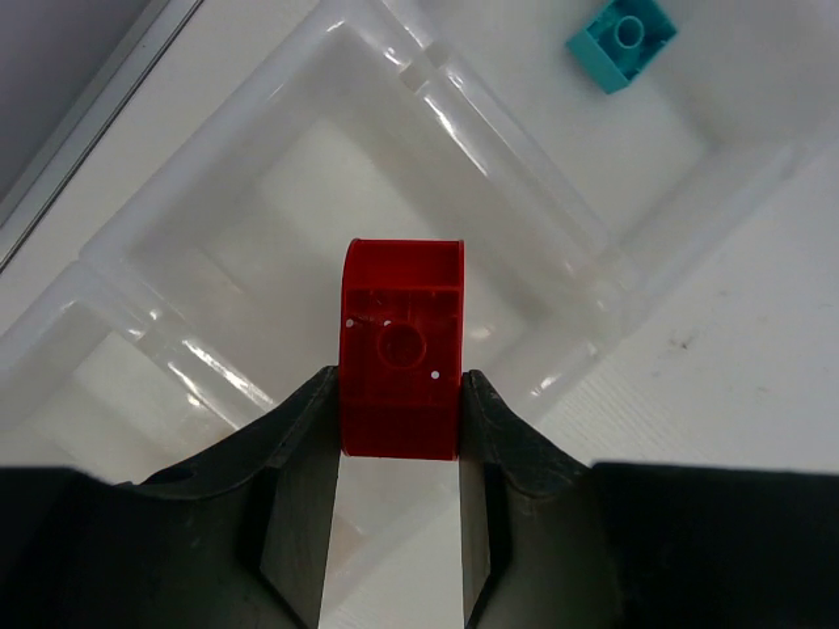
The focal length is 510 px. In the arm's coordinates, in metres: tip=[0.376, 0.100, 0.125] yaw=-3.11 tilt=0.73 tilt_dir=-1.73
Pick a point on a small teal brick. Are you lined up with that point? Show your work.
Small teal brick: pixel (624, 43)
Going straight down, the gripper lands at: (395, 380)
Offset right in the image: about 0.113 m
Offset up in the image: about 0.127 m
Image right, in the arm's axes = (cos(yaw), sin(yaw)) = (cos(-3.11), sin(-3.11)) = (-1.000, -0.032)
Image up, in the arm's axes = (-sin(yaw), cos(yaw)) = (0.032, -1.000)
Move = offset right * image right + offset up * image up = 0.113 * (-1.000, -0.032) + 0.127 * (0.032, -1.000) = (-0.109, -0.131) m
New position = tip + move = (0.376, 0.100) + (-0.109, -0.131) = (0.267, -0.031) m
Length of the move = sqrt((-0.109)^2 + (-0.131)^2) = 0.170 m
Lined up (within 0.02 m)? 0.170 >= 0.02, so no
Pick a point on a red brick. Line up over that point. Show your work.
Red brick: pixel (403, 347)
Going straight down, the gripper lands at: (395, 380)
Offset right in the image: about 0.000 m
Offset up in the image: about 0.013 m
Image right, in the arm's axes = (cos(yaw), sin(yaw)) = (cos(-3.11), sin(-3.11)) = (-1.000, -0.032)
Image up, in the arm's axes = (-sin(yaw), cos(yaw)) = (0.032, -1.000)
Move = offset right * image right + offset up * image up = 0.000 * (-1.000, -0.032) + 0.013 * (0.032, -1.000) = (0.000, -0.013) m
New position = tip + move = (0.376, 0.100) + (0.000, -0.013) = (0.376, 0.087) m
Length of the move = sqrt(0.000^2 + (-0.013)^2) = 0.013 m
Already lined up (within 0.02 m)? 0.013 < 0.02, so yes
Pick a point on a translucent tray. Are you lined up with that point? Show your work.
Translucent tray: pixel (171, 197)
Going straight down, the gripper lands at: (395, 380)
Offset right in the image: about -0.067 m
Offset up in the image: about 0.054 m
Image right, in the arm's axes = (cos(yaw), sin(yaw)) = (cos(-3.11), sin(-3.11)) = (-1.000, -0.032)
Image up, in the arm's axes = (-sin(yaw), cos(yaw)) = (0.032, -1.000)
Move = offset right * image right + offset up * image up = -0.067 * (-1.000, -0.032) + 0.054 * (0.032, -1.000) = (0.069, -0.052) m
New position = tip + move = (0.376, 0.100) + (0.069, -0.052) = (0.445, 0.048) m
Length of the move = sqrt(0.069^2 + (-0.052)^2) = 0.086 m
Lined up (within 0.02 m)? 0.086 >= 0.02, so no
